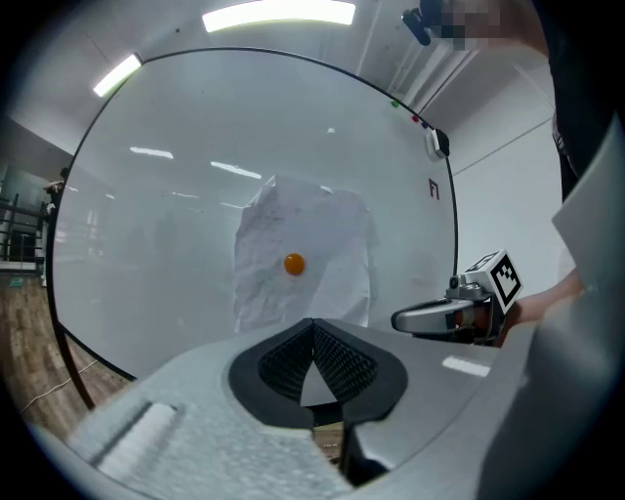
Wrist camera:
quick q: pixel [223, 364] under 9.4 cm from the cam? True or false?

true

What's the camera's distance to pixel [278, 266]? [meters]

0.215 m

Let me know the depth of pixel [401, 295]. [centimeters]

28.6 cm

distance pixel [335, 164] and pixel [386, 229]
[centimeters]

16.2 cm

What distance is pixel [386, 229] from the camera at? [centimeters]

28.0 cm

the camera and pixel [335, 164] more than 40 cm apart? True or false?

false

